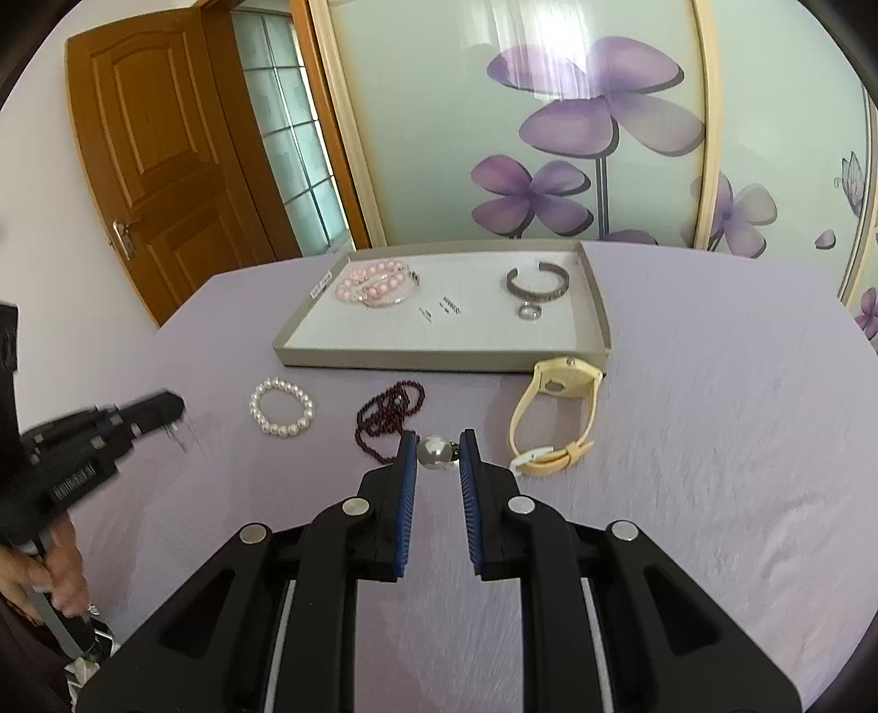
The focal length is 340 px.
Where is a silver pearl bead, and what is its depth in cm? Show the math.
Pixel: (434, 449)
Edges: (435, 435), (435, 469)
Span in the image = 469 - 435 = 34 px
Real span ≈ 1.3 cm
Distance from the camera = focal length * real span / span in the image = 340 * 1.3 / 34 = 13.0 cm
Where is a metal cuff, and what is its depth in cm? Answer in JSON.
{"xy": [559, 271], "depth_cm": 34.7}
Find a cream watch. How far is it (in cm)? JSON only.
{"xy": [565, 377], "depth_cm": 21.5}
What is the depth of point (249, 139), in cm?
133.5
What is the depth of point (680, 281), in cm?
31.4
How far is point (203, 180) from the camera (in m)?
1.117
